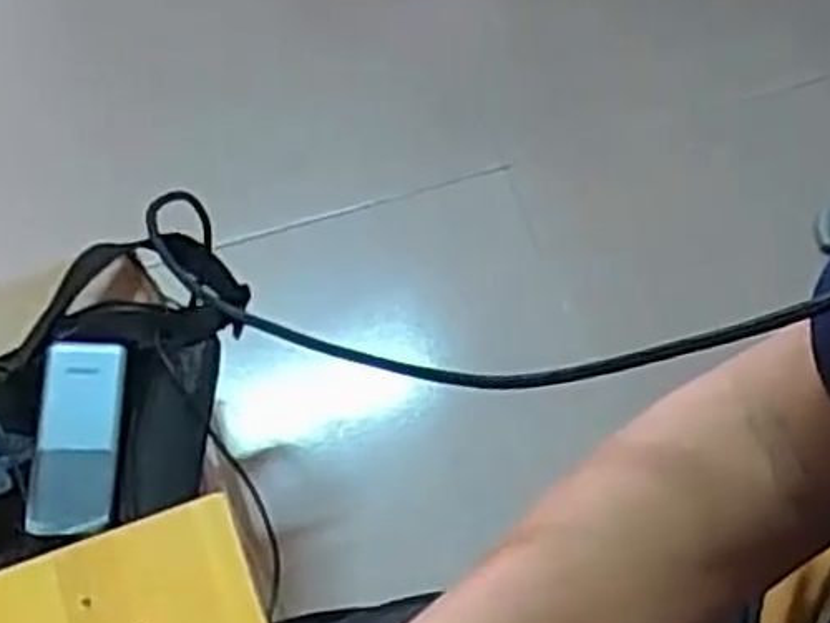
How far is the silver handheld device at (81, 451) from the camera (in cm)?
71.9
